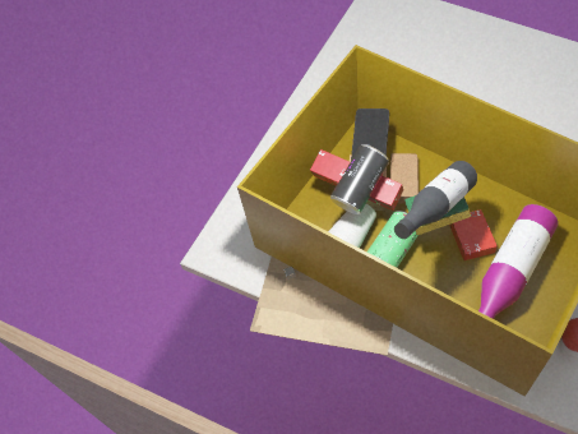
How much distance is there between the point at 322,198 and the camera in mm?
1470

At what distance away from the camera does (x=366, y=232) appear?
1374 mm

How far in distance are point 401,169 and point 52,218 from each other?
1.491 meters

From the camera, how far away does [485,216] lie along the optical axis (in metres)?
1.407

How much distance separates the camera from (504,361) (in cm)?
114.6

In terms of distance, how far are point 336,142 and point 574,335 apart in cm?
64.6

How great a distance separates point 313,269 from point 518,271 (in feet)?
1.275

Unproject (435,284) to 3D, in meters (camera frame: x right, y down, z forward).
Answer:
(0.287, 0.131, 1.340)

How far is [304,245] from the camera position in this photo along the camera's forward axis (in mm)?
1269

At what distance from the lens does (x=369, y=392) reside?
6.787ft

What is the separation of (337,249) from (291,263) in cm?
20.3

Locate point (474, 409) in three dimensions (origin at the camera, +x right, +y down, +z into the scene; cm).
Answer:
(54.6, 57.0, 200.6)

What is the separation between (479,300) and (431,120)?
1.264 ft

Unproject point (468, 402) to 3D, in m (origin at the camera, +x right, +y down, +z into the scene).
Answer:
(0.534, 0.554, 2.018)

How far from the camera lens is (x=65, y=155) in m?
2.655

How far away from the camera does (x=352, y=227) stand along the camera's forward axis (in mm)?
1348

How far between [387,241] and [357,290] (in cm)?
11.5

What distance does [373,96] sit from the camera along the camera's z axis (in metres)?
1.482
